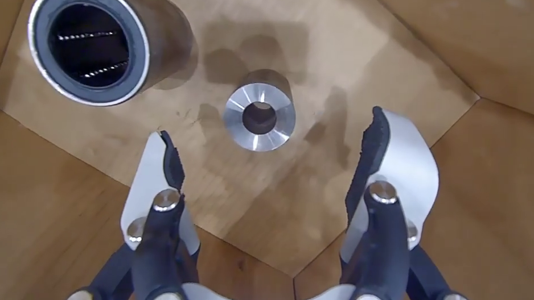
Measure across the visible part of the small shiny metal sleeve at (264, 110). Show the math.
True span ≈ 3.7 cm
Opposite edges: (224, 120), (293, 103)
Span in pixels = sqrt((293 - 224)^2 + (120 - 103)^2) = 71 px
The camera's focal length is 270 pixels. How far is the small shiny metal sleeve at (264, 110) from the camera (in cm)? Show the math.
Distance = focal length * true span / span in pixels = 270 * 3.7 / 71 = 14.1 cm
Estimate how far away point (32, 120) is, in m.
0.190
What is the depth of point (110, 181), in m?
0.204
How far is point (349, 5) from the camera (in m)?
0.166
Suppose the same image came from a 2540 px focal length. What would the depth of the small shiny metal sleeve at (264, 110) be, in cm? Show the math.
Distance = focal length * true span / span in pixels = 2540 * 3.7 / 71 = 132.4 cm
